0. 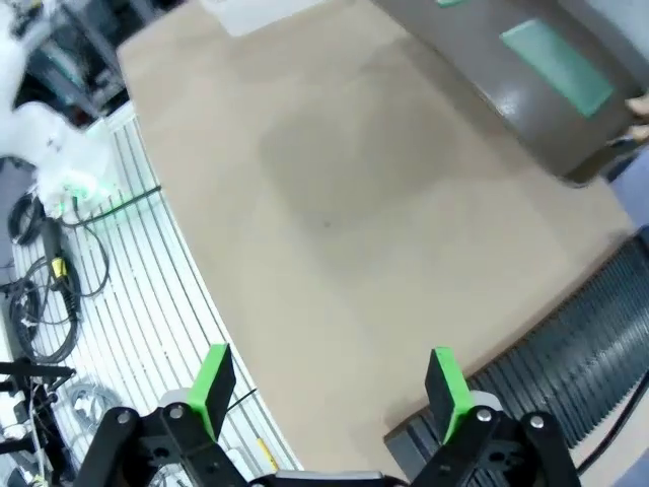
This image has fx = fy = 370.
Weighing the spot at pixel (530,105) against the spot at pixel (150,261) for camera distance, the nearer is the spot at pixel (530,105).
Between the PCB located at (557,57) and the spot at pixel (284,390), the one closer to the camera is the PCB located at (557,57).
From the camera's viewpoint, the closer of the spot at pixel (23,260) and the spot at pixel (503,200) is the spot at pixel (503,200).
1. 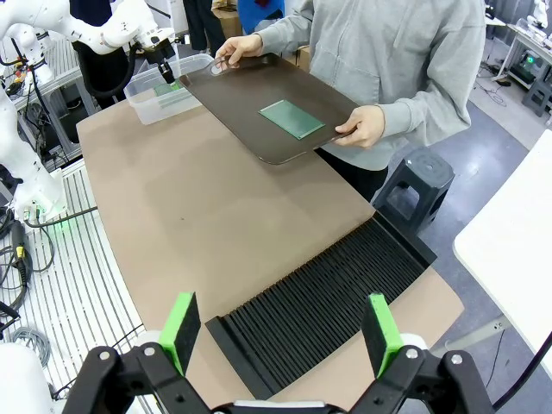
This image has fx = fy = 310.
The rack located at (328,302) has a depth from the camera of 59.3 cm.
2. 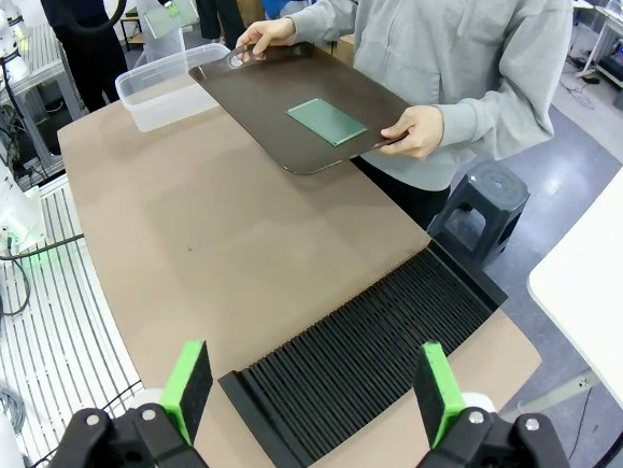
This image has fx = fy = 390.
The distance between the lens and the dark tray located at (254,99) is 66.8 cm.
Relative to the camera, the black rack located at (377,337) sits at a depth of 60.7 cm.
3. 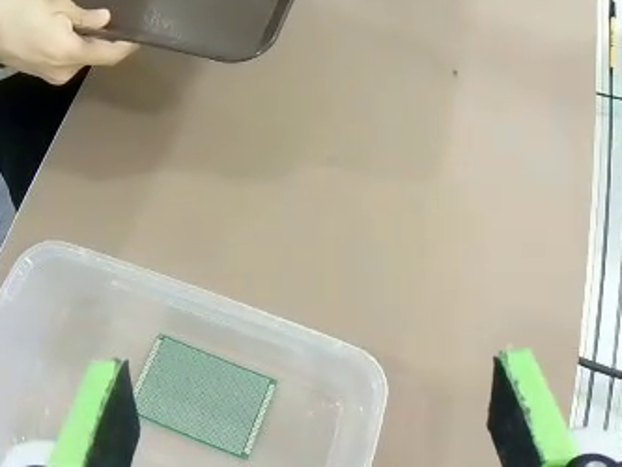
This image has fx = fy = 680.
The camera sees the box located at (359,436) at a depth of 53.5 cm.
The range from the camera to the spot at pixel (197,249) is 65.7 cm.
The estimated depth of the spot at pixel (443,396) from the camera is 62.4 cm.
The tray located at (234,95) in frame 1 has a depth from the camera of 67.5 cm.
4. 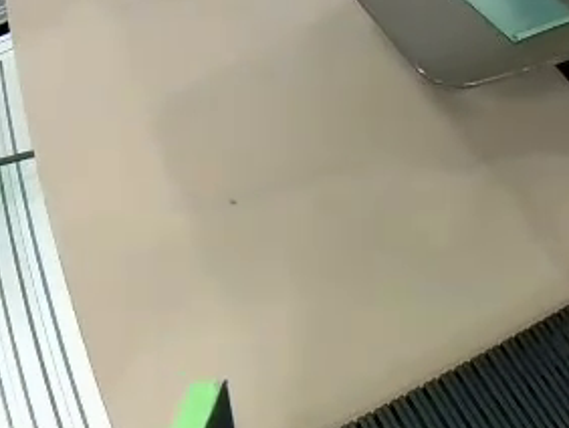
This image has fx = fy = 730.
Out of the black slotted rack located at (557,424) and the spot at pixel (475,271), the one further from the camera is the spot at pixel (475,271).
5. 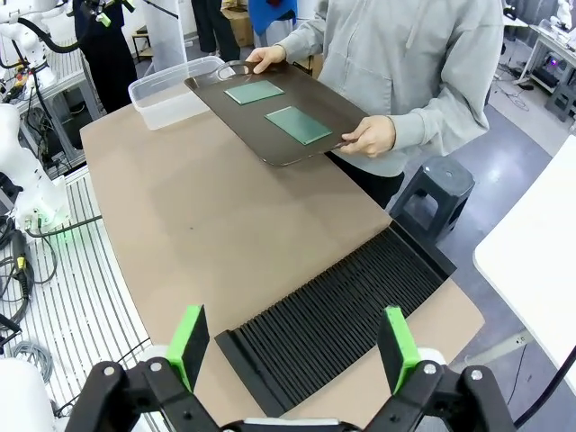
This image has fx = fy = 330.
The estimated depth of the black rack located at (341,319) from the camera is 58.9 cm.
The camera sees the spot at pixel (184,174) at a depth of 81.4 cm.
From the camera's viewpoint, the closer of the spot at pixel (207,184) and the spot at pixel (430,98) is the spot at pixel (430,98).
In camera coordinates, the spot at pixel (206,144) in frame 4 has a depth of 78.7 cm.
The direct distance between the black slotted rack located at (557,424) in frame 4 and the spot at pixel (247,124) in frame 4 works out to 45.3 cm.
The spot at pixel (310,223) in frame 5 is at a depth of 73.7 cm.
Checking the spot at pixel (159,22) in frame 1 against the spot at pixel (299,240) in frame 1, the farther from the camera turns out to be the spot at pixel (159,22) in frame 1.
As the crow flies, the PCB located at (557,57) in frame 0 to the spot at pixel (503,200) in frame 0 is 22.0 cm.
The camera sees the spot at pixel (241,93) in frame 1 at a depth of 68.4 cm.
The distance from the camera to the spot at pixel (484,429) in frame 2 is 8.2 cm.
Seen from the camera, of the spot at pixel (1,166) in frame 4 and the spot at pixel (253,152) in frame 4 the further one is the spot at pixel (1,166) in frame 4.
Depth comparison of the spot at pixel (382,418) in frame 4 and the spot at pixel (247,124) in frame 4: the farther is the spot at pixel (247,124) in frame 4.
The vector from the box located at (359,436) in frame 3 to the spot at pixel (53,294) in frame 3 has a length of 29.8 cm.
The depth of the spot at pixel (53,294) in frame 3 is 58.4 cm.
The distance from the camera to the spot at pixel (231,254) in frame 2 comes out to 71.3 cm.
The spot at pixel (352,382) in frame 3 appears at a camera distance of 56.3 cm.
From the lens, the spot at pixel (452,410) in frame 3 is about 61.9 cm away.
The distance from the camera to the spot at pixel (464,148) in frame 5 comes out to 222.8 cm.
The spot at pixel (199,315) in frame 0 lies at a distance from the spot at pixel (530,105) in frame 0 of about 58.6 cm.
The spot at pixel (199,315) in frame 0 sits 61.5 cm from the camera.
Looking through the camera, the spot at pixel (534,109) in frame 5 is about 272.8 cm away.
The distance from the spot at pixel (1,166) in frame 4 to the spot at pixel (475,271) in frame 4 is 64.4 cm.
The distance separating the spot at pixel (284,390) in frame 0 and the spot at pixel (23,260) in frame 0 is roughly 77.1 cm.
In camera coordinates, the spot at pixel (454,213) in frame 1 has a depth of 181.3 cm.
